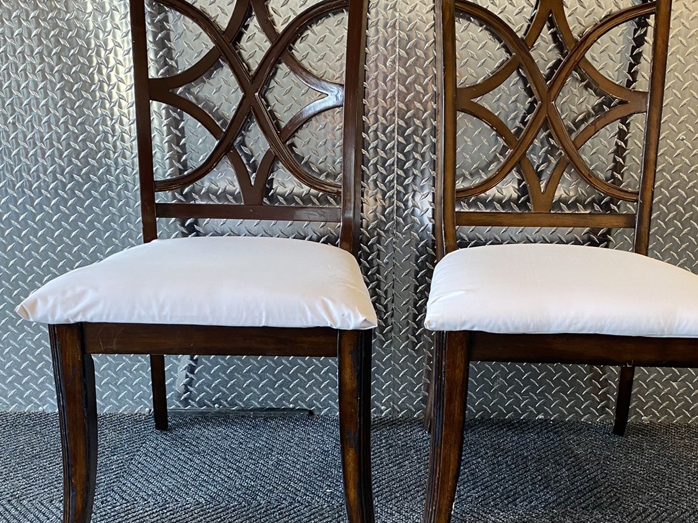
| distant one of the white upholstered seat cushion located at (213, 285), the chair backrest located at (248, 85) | the chair backrest |
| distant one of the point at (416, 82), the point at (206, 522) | the point at (416, 82) |
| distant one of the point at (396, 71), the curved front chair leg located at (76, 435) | the point at (396, 71) |
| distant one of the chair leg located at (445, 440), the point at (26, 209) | the point at (26, 209) |
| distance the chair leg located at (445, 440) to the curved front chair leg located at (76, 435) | 0.57 m |
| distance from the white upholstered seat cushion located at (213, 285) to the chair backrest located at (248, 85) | 0.50 m |
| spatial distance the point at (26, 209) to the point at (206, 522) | 0.86 m |
